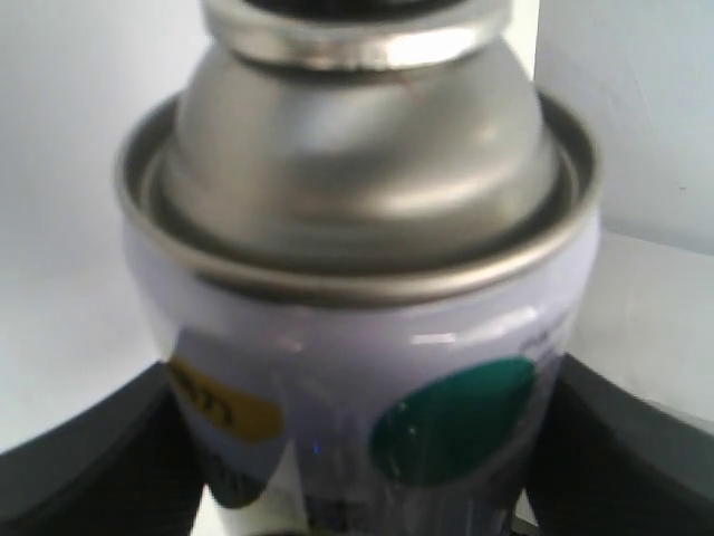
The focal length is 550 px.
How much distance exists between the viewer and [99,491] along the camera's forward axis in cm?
7.1

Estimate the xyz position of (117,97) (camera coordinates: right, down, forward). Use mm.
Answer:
(-73, -45, 170)

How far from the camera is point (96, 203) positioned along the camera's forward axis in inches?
6.71

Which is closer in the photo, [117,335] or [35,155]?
[35,155]

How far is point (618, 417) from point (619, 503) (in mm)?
11

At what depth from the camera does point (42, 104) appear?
0.506 feet

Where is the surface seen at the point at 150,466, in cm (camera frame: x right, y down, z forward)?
(-3.2, 3.4, 8.5)

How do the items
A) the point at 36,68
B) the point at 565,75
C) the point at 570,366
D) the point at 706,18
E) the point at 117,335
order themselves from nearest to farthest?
the point at 570,366
the point at 36,68
the point at 117,335
the point at 706,18
the point at 565,75

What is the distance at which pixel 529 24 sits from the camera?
0.391m

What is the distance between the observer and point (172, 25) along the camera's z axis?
0.590 feet

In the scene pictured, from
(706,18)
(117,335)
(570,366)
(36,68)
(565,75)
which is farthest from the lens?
(565,75)

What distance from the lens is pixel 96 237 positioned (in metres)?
0.172

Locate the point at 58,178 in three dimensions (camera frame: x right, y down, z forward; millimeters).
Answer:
(-86, -19, 161)

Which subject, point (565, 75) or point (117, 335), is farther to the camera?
point (565, 75)

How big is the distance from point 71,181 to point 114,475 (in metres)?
0.114

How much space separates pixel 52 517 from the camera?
2.47 inches

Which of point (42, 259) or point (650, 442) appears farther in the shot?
point (42, 259)

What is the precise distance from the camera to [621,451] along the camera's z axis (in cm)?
7.4

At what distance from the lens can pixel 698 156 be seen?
1.592 feet

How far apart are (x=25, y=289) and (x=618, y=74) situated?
1.692 feet

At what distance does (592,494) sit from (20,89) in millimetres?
162

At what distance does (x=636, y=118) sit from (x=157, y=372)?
0.523 m

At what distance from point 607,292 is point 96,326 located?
477 millimetres
